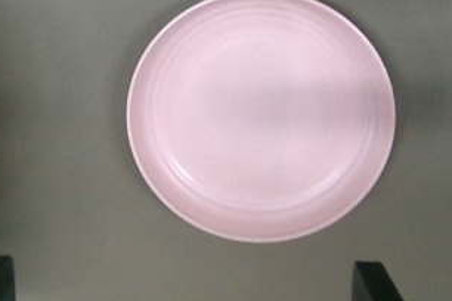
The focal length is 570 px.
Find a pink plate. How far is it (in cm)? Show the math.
Location: (263, 109)
Opposite edges: (127, 115), (395, 115)
Size in pixels = 395 − 127 = 268 px
Physical size ≈ 20.0 cm
Distance = focal length × physical size ÷ size in pixels = 570 × 20.0 ÷ 268 = 42.5 cm
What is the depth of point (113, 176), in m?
0.472
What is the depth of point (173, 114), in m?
0.450
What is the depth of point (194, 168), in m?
0.460
